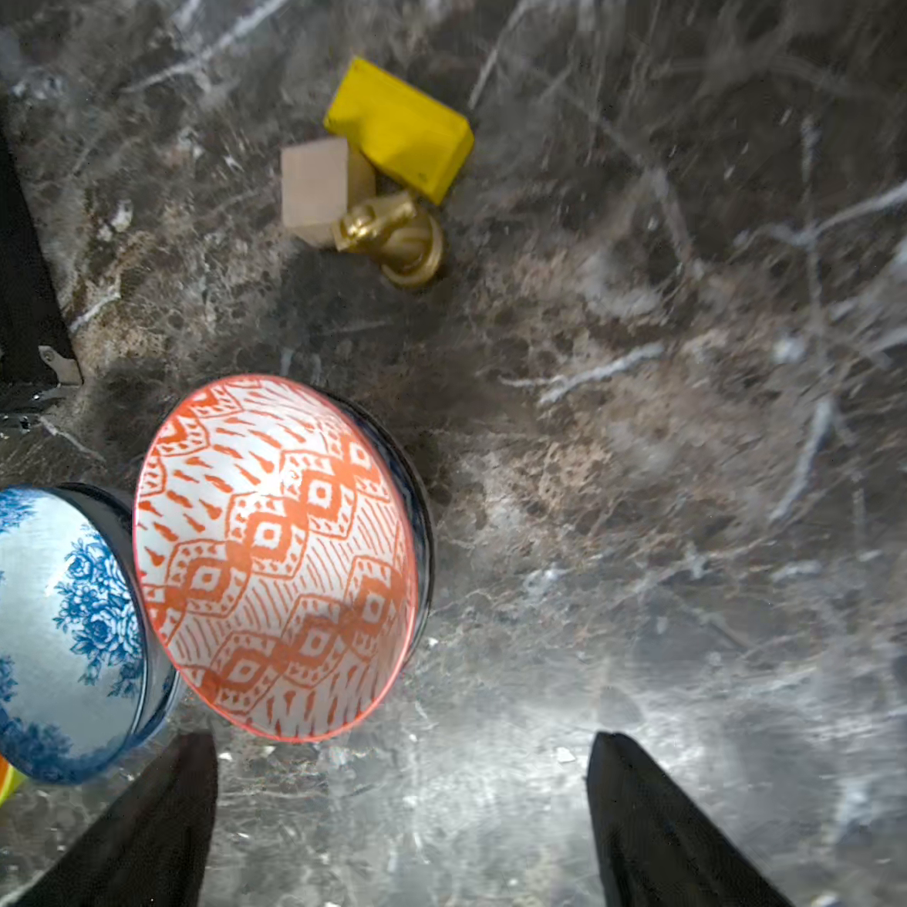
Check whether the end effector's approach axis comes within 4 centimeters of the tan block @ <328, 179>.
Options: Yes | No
No
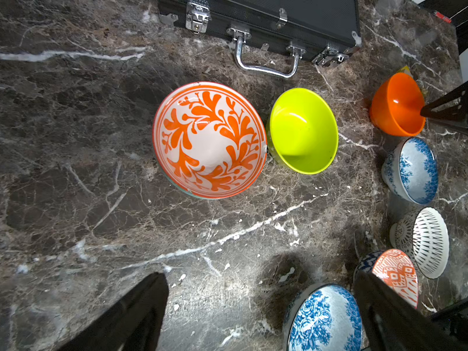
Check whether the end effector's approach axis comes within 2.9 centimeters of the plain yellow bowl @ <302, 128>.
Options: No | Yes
No
